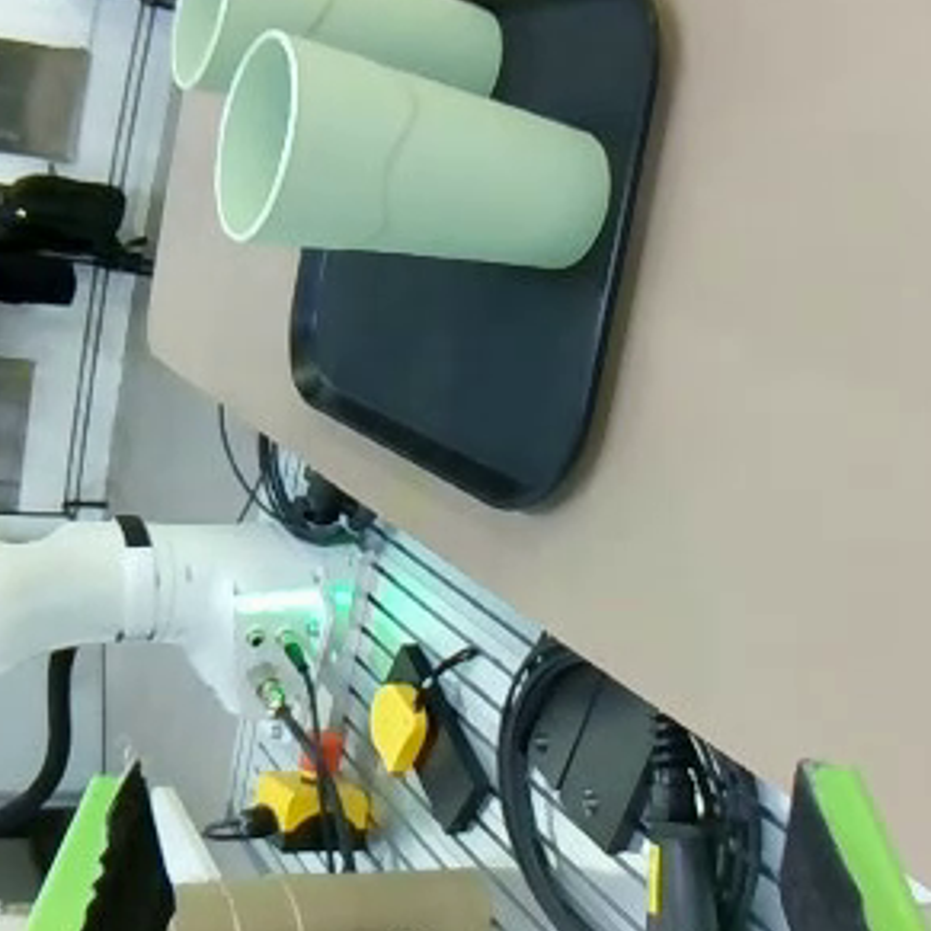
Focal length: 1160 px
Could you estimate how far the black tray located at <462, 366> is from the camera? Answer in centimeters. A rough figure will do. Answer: About 61 cm from the camera.
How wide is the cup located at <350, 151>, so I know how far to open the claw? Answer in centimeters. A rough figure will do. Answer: Approximately 7 cm.
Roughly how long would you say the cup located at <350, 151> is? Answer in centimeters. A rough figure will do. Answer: About 17 cm.
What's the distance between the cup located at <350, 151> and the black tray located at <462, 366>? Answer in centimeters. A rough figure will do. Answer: It's about 20 cm.
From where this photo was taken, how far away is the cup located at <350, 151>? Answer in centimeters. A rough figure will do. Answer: Approximately 43 cm.
